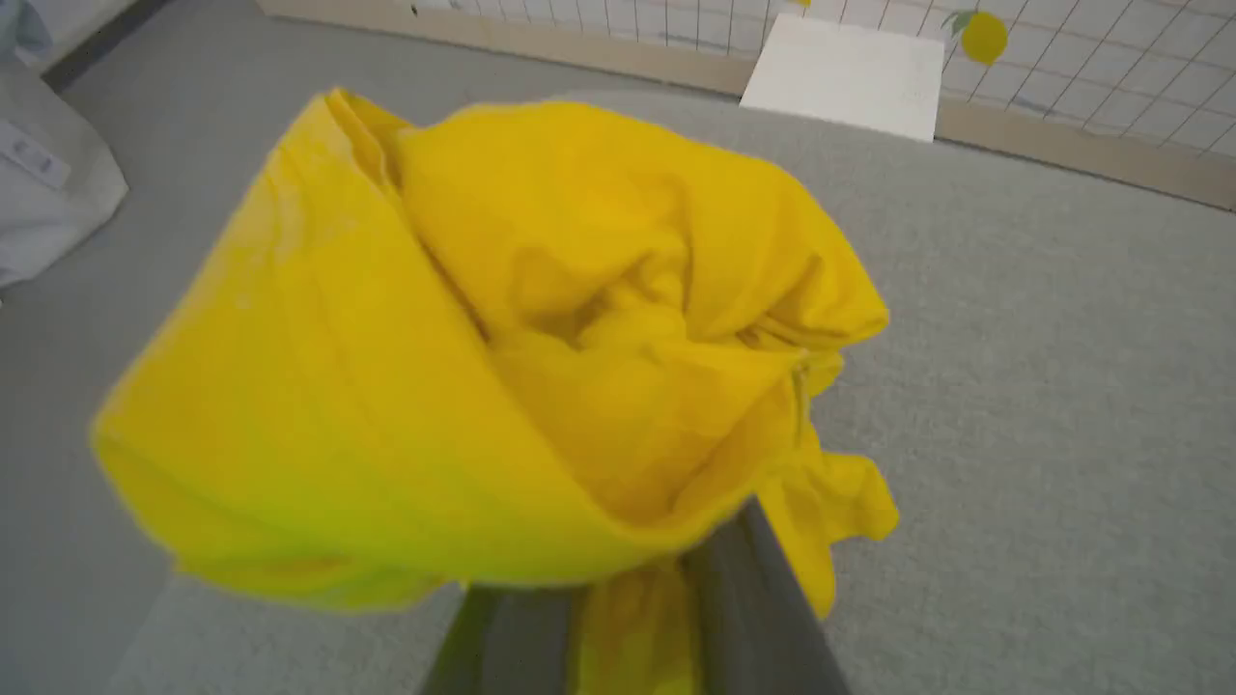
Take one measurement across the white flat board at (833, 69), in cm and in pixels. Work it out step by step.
Real size ~ 21.7 cm
Endpoints: (760, 55), (940, 90)
Apparent size = sqrt((940 - 760)**2 + (90 - 55)**2) = 183 px
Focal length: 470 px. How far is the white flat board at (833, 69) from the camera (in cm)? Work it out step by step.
Depth = focal length * real size / apparent size = 470 * 21.7 / 183 = 55.7 cm
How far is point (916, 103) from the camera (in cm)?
53.3
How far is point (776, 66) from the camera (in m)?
0.590
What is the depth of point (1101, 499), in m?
0.138
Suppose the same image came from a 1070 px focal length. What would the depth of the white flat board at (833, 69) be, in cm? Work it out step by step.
Depth = focal length * real size / apparent size = 1070 * 21.7 / 183 = 126.9 cm
